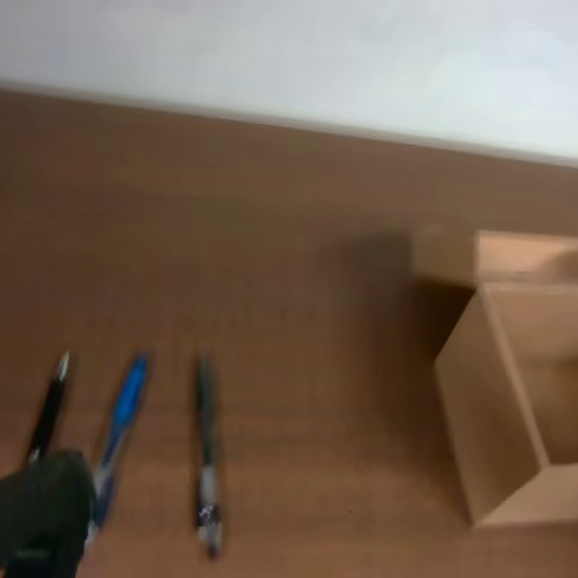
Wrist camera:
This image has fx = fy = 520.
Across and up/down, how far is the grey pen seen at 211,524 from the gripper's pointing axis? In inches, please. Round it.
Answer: It's 3 inches left and 8 inches down in the gripper's frame.
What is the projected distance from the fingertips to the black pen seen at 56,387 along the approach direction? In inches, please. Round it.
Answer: Around 8 inches forward.
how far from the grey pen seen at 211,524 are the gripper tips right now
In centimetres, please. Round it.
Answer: Approximately 26 centimetres.
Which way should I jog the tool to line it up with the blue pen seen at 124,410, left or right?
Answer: That's left.
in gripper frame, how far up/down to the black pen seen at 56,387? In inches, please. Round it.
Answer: Move the gripper 6 inches down.
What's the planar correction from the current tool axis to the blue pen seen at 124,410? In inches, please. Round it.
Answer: It's 6 inches left and 6 inches down.
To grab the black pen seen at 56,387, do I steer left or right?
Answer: Left, that's it.
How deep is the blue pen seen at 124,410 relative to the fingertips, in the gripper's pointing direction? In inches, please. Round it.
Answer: Approximately 8 inches.
